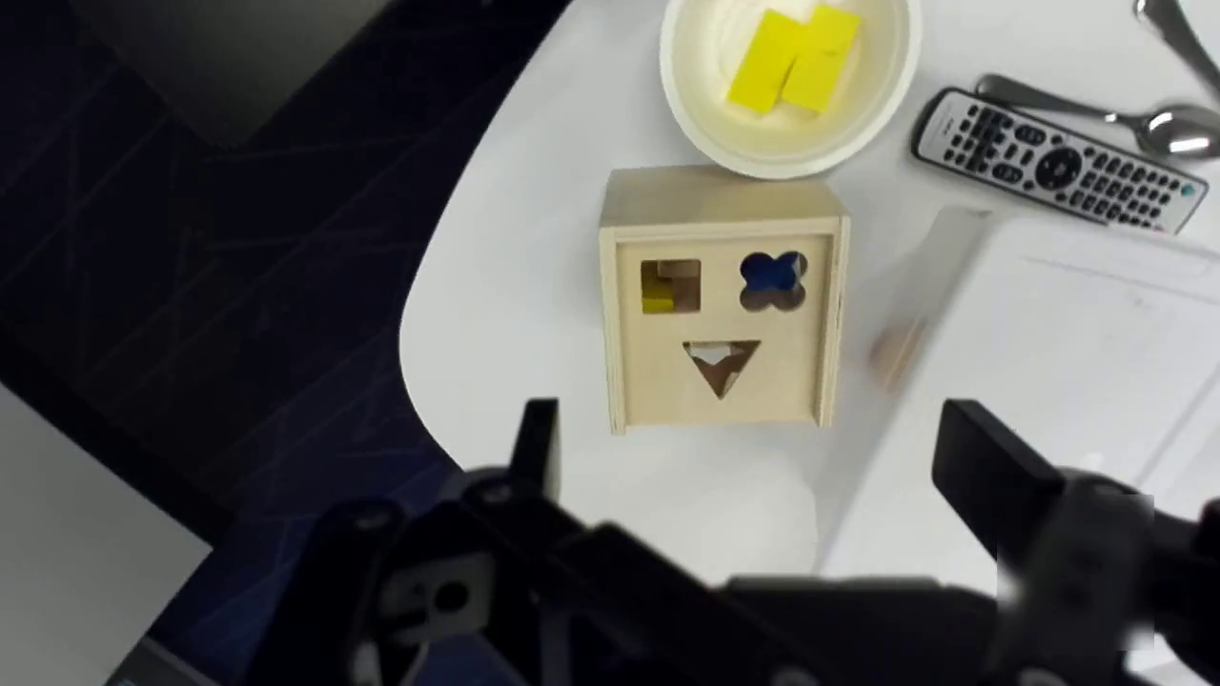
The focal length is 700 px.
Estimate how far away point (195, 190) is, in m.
1.267
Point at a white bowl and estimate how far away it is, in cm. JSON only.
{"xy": [785, 144], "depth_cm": 44.5}
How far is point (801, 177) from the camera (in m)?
0.442
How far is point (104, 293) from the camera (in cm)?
137.0
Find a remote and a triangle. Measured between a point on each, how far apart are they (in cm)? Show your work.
Remote: pixel (980, 139), depth ≈ 44.5 cm
Triangle: pixel (718, 355), depth ≈ 42.9 cm
Difference across the image ≈ 21.8 cm
Depth difference = 44.5 − 42.9 = 1.6 cm
Total distance = √(difference across the image² + depth difference²) = √(21.8² + 1.6²) = 21.9 cm
